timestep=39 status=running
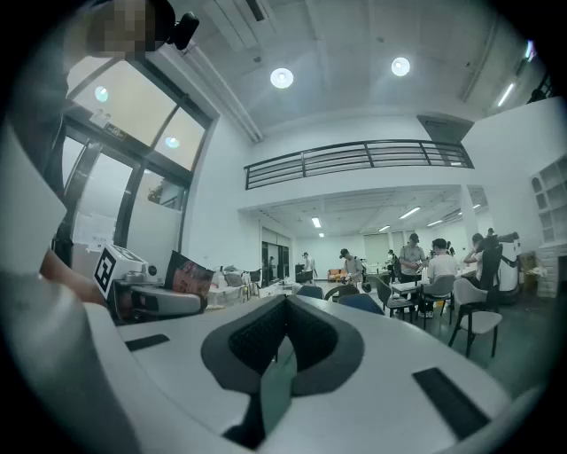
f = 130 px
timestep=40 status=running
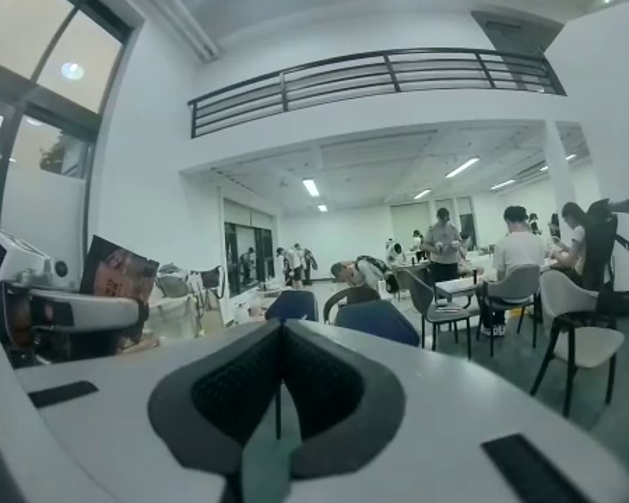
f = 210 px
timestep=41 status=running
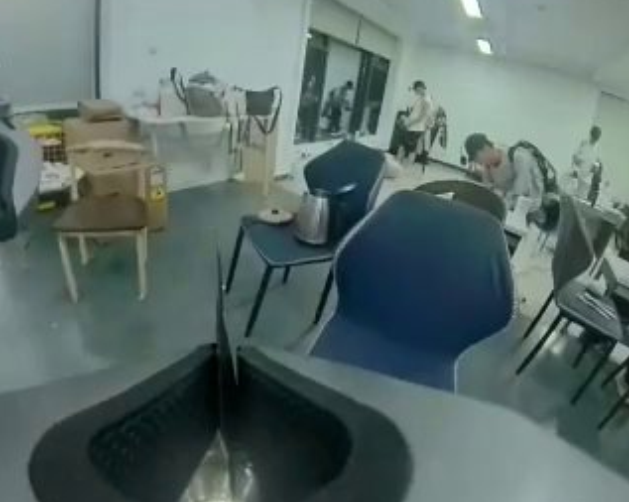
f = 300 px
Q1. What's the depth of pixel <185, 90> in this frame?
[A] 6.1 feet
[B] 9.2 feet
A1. [A] 6.1 feet

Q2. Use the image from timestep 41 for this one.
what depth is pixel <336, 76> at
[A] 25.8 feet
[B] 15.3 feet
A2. [B] 15.3 feet

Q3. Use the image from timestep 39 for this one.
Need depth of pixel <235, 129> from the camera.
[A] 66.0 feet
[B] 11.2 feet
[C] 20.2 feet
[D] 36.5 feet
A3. [B] 11.2 feet

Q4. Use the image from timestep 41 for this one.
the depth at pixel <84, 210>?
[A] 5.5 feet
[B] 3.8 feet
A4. [B] 3.8 feet

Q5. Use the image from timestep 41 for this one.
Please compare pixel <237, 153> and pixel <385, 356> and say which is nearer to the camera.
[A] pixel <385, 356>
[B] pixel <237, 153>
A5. [A] pixel <385, 356>

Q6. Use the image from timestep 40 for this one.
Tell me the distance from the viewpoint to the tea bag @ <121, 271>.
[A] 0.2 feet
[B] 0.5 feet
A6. [B] 0.5 feet

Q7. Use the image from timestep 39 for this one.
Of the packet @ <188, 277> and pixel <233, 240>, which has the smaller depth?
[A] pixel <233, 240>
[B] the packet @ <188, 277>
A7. [B] the packet @ <188, 277>

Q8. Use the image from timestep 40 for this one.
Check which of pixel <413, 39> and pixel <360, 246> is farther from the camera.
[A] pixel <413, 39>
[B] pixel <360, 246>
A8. [B] pixel <360, 246>

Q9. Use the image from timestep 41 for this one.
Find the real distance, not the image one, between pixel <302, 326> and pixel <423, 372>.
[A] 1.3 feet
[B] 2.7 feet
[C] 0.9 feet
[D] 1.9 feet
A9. [B] 2.7 feet

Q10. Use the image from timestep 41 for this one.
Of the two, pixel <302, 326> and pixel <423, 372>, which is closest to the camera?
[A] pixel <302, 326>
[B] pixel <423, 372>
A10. [B] pixel <423, 372>

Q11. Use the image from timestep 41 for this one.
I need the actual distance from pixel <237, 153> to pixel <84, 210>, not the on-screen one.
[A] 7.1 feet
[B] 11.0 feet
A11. [A] 7.1 feet

